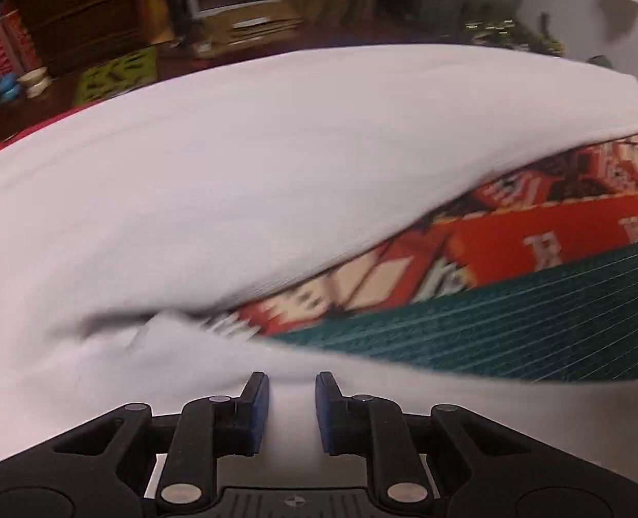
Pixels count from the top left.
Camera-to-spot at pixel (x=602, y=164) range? 27.2 centimetres
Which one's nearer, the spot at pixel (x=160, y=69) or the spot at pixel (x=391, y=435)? the spot at pixel (x=391, y=435)
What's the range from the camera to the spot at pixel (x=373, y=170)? 24.5 centimetres
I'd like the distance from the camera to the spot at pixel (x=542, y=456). 6.5 centimetres
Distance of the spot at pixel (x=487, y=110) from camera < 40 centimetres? yes
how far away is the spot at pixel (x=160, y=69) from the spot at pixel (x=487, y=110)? 127.7 centimetres
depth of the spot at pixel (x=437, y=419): 9.0 centimetres
